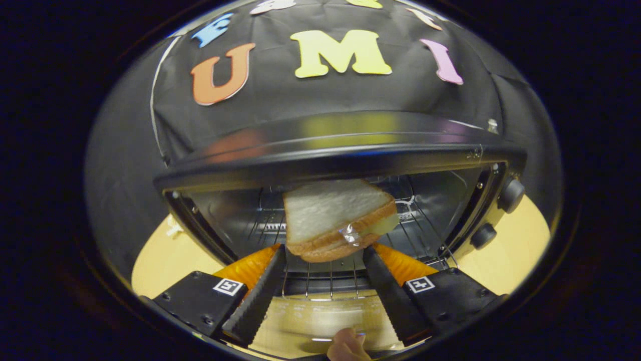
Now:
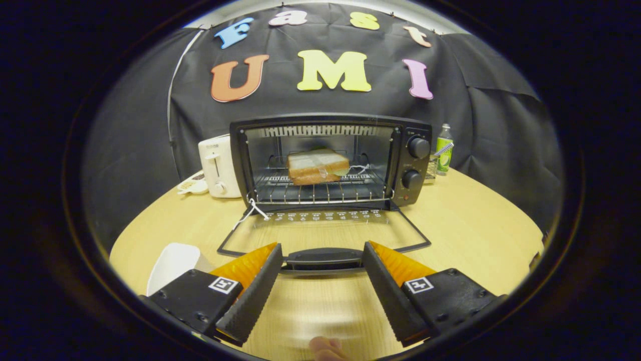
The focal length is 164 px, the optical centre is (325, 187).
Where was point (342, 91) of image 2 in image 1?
[355, 74]
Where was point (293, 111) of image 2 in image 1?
[294, 105]
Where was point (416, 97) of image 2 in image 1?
[446, 81]
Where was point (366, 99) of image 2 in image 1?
[387, 83]
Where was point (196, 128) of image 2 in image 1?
[184, 139]
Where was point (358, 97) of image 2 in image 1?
[377, 82]
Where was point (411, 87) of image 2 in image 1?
[438, 70]
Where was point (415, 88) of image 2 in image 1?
[442, 71]
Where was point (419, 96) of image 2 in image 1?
[449, 80]
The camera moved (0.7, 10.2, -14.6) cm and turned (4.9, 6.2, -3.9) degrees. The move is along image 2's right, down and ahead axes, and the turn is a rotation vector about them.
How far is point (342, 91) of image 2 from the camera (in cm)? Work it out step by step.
In image 1: (355, 74)
Lens distortion: too large to triangulate
Depth by eye ≈ 61.5 cm
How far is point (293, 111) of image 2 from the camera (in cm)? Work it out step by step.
In image 1: (294, 105)
Lens distortion: too large to triangulate
Depth by eye ≈ 63.1 cm
